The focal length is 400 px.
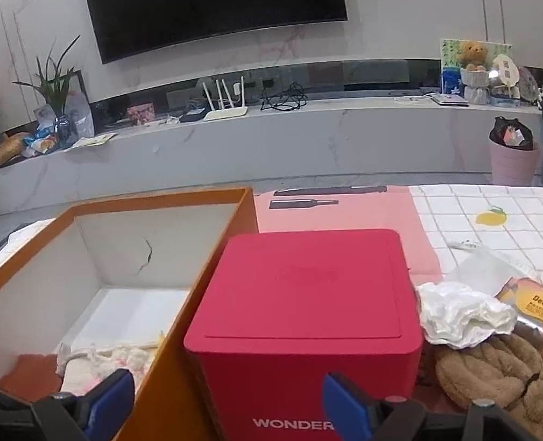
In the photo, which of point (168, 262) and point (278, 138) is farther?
point (278, 138)

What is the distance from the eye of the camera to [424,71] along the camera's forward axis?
5.822 feet

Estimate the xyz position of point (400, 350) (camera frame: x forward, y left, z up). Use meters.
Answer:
(0.167, -0.059, -0.056)

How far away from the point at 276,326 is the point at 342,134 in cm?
160.0

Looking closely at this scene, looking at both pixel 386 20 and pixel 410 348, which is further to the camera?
pixel 386 20

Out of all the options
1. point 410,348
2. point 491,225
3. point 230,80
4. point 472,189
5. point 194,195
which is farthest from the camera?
point 230,80

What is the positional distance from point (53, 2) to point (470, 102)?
2165mm

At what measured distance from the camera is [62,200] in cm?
203.7

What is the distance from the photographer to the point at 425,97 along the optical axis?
1.73 metres

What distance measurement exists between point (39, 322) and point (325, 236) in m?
0.29

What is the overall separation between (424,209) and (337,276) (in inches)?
14.12

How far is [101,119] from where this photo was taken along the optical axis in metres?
2.08

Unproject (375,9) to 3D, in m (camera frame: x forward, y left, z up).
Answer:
(1.660, -0.499, 0.991)

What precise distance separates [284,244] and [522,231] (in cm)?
37.6

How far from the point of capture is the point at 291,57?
1.83m

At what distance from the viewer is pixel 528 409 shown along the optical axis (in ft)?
0.65

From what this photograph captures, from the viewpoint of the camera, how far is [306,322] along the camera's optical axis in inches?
7.56

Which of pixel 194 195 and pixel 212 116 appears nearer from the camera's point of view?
pixel 194 195

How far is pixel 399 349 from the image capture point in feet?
0.55

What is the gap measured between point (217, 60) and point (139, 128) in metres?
0.52

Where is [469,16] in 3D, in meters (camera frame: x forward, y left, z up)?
(1.588, -0.956, 1.004)

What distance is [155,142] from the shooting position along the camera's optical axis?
183.1 cm

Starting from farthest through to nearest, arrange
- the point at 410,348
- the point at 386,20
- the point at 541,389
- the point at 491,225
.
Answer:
the point at 386,20
the point at 491,225
the point at 541,389
the point at 410,348
